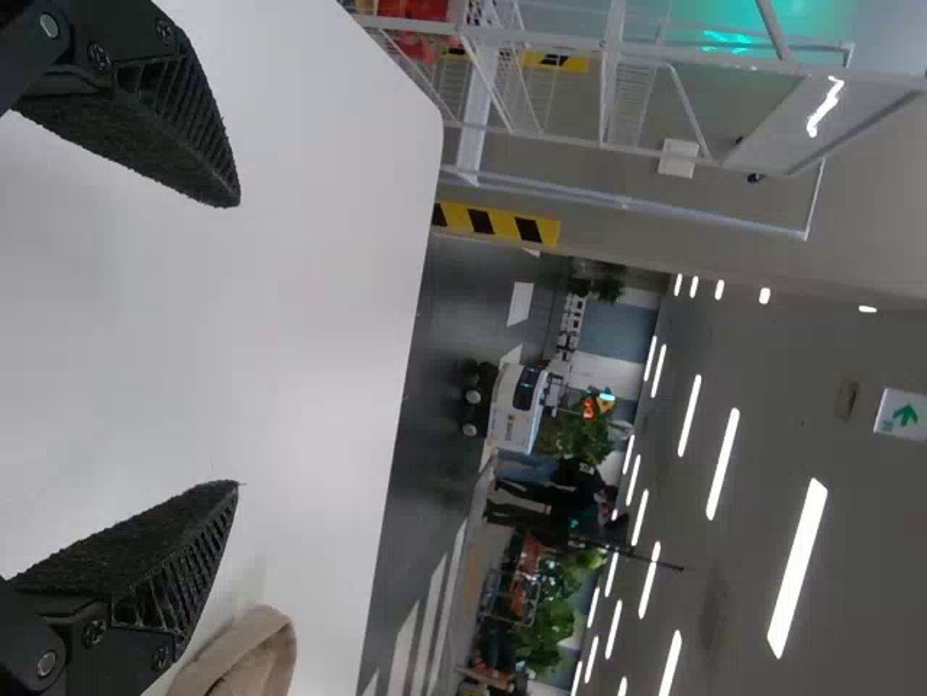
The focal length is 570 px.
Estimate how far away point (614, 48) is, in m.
1.01
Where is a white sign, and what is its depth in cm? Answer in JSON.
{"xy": [901, 415], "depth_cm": 272.2}
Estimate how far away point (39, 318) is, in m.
0.20
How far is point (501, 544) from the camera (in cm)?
887.0
